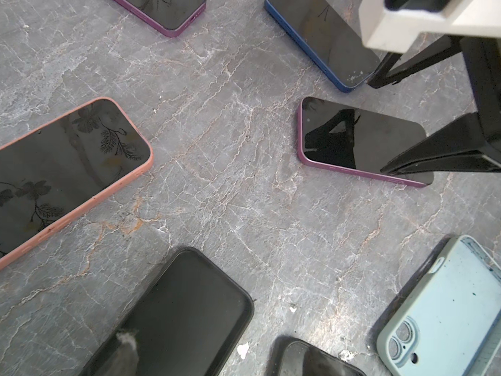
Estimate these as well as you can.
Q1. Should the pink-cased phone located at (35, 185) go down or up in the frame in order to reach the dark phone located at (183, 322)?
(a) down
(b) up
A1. a

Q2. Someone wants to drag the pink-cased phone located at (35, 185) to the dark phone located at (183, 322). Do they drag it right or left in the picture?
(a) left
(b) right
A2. b

